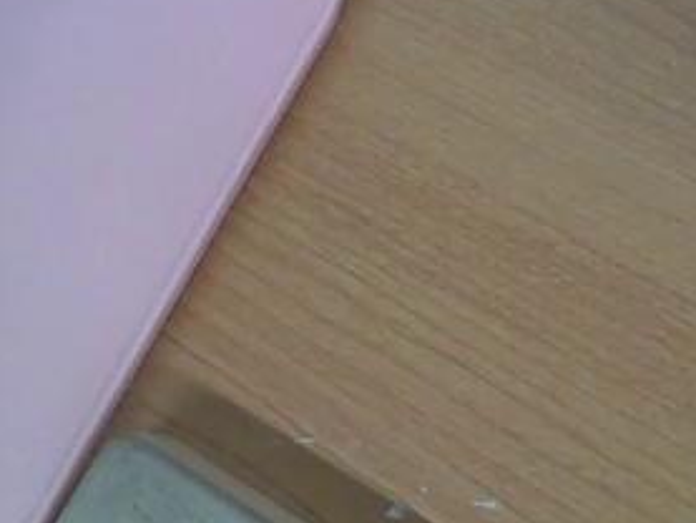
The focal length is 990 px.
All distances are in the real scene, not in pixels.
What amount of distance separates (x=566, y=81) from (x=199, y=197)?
109 mm

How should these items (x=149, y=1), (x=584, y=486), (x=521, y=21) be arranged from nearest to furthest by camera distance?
(x=584, y=486) → (x=521, y=21) → (x=149, y=1)

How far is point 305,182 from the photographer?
0.282 metres

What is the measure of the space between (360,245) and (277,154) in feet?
0.120

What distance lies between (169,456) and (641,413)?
121mm

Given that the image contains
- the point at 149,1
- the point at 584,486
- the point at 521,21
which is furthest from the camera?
the point at 149,1

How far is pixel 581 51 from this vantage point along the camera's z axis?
0.272 metres

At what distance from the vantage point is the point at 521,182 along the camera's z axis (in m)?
0.269

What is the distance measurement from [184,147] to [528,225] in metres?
0.101

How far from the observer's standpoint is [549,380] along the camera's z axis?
258 millimetres

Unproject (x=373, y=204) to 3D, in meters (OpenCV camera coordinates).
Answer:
(0.008, -0.016, 0.277)

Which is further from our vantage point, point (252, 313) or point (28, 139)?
point (28, 139)

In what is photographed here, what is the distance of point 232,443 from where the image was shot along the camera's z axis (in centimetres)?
27.3

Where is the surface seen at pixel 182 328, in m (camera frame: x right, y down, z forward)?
(-0.046, 0.019, 0.282)

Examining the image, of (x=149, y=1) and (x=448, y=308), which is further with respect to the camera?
(x=149, y=1)

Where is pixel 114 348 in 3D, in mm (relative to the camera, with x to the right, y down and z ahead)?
(-64, 24, 282)

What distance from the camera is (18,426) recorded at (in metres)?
0.284

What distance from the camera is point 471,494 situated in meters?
0.257

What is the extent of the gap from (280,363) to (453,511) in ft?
0.203

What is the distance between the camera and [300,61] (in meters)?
0.277

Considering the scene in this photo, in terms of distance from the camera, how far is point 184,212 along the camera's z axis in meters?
0.285

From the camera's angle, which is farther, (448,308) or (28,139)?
(28,139)
